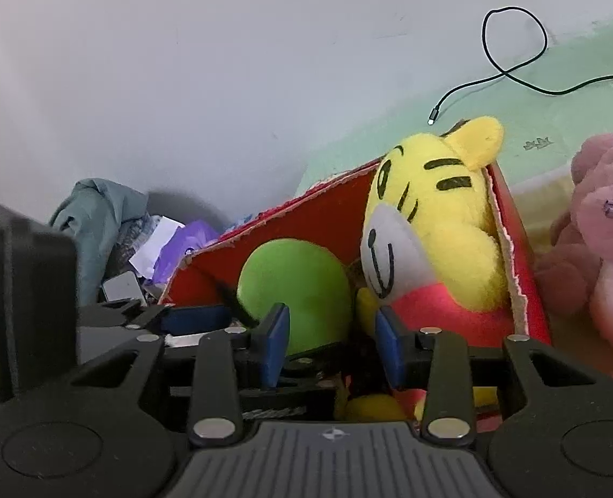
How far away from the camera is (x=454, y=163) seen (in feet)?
0.572

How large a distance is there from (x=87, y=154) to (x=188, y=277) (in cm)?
70.3

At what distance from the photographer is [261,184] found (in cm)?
80.4

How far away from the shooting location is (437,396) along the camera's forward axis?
67 millimetres

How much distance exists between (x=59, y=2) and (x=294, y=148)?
23.53 inches

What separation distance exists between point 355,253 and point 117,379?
26.0cm

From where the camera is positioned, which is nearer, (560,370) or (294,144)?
(560,370)

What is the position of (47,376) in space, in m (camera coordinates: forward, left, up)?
(0.102, 0.082, -0.041)

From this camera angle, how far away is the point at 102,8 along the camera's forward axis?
0.590 meters

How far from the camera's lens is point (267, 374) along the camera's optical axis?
0.097 metres

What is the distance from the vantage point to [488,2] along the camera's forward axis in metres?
0.453

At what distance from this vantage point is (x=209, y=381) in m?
0.073

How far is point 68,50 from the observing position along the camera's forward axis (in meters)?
0.669

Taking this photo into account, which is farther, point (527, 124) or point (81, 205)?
point (81, 205)

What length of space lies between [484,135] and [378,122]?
1.641ft

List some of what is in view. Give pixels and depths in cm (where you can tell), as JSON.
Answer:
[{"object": "black cable", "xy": [504, 73]}, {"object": "tiger", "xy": [438, 210], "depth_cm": 16.9}, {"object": "box", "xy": [524, 275]}, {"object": "green plush", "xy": [298, 285]}]

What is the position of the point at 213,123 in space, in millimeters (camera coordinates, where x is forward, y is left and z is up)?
(726, 180, 236)

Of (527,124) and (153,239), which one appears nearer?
(527,124)
